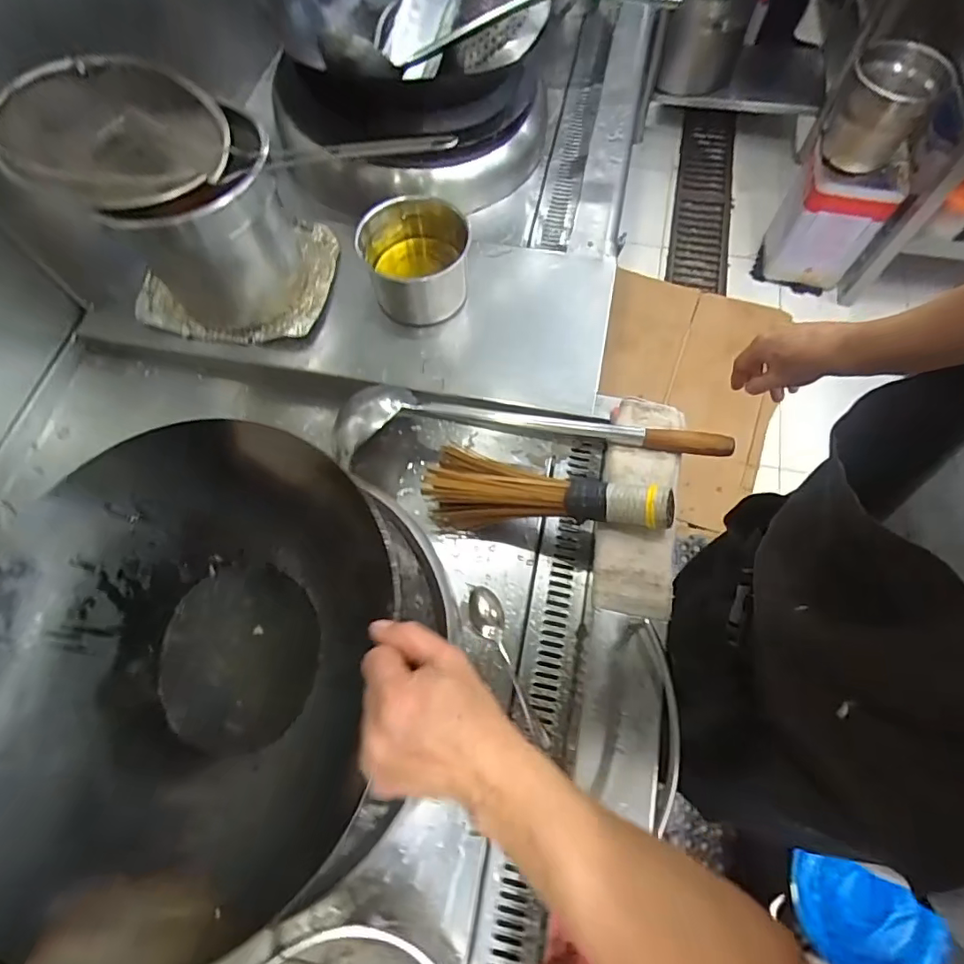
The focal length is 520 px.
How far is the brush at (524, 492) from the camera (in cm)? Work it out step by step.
Edge pixels: (422, 479), (671, 526)
Real size across the line of sight ≈ 31.2 cm
Size in the image = √((671 - 422)² + (526 - 479)²) = 253 px
Depth = focal length × real size / size in the image = 520 × 31.2 / 253 = 64.1 cm
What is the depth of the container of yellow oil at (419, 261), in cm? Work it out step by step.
Edge pixels: (412, 196), (412, 327)
Real size across the line of sight ≈ 18.6 cm
Size in the image = 327 - 196 = 131 px
Depth = focal length × real size / size in the image = 520 × 18.6 / 131 = 73.8 cm
